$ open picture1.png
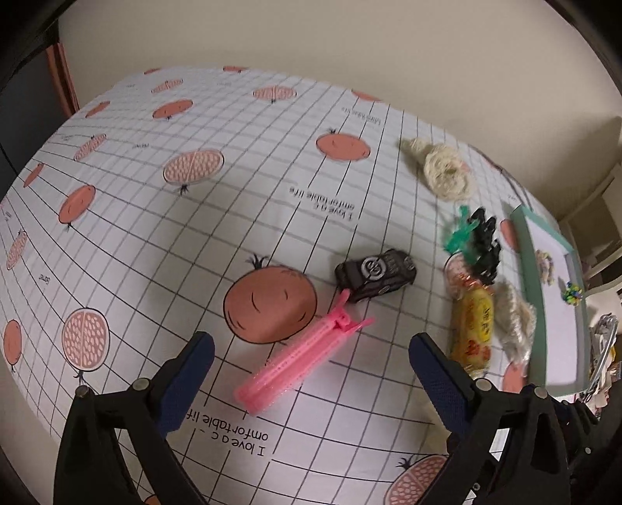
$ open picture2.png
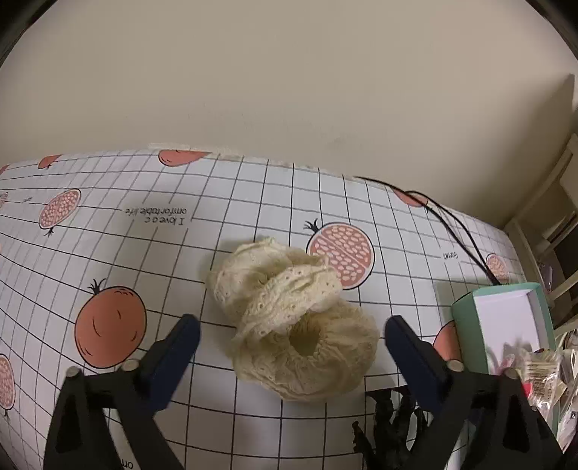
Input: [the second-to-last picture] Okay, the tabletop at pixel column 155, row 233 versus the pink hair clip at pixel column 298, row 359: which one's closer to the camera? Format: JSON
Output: {"value": "pink hair clip"}
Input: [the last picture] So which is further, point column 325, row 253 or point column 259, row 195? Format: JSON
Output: {"value": "point column 259, row 195"}
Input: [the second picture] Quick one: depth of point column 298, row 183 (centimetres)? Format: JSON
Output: {"value_cm": 24.3}
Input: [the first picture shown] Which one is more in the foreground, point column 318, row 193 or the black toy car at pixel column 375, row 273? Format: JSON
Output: {"value": "black toy car at pixel column 375, row 273"}
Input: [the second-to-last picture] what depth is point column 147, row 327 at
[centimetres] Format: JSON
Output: {"value_cm": 15.4}
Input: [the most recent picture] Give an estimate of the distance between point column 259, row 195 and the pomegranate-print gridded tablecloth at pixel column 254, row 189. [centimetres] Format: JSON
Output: {"value_cm": 0.9}
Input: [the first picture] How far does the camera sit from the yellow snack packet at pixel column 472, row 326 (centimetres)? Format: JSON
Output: {"value_cm": 16.6}
